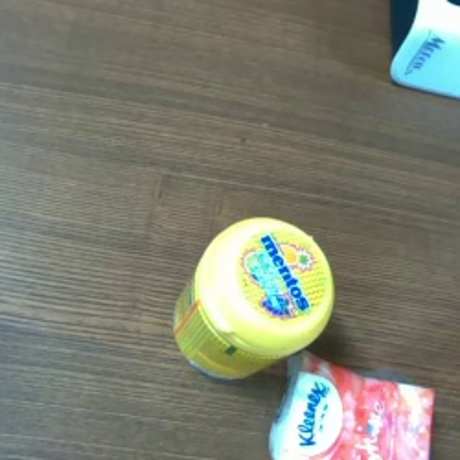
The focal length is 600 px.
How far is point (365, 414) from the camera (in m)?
0.28
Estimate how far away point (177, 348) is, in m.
0.31
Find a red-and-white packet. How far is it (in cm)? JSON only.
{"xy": [354, 425], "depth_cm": 28.0}
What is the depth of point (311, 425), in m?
0.28
